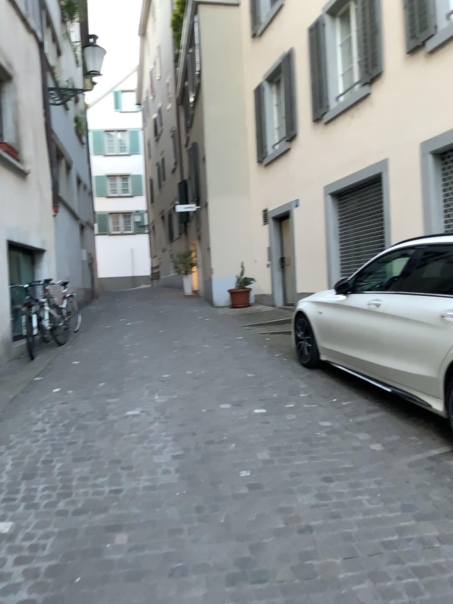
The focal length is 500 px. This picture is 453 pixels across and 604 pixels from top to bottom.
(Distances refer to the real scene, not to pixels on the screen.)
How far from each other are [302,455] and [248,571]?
1.25 metres

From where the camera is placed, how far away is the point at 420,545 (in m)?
2.32

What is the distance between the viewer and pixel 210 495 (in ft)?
9.27

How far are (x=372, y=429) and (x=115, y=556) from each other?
2.18 metres

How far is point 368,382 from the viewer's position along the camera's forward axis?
4.48m

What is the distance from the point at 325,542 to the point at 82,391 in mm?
3200

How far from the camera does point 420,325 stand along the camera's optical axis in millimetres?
3623

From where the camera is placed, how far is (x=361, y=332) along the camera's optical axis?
4.42 meters

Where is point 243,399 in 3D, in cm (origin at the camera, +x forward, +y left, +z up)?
(463, -16, -95)

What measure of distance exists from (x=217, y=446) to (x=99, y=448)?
32.5 inches

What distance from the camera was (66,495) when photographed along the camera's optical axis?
9.37 feet

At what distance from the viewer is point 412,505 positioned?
2.67 meters

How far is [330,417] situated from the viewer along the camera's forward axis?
403 cm

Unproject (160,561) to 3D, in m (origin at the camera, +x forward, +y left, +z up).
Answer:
(2.24, 0.29, -1.19)

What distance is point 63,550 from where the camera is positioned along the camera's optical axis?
92.3 inches

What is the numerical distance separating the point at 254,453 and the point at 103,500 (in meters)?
1.07

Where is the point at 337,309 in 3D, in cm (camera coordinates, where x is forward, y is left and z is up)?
(485, -108, -13)
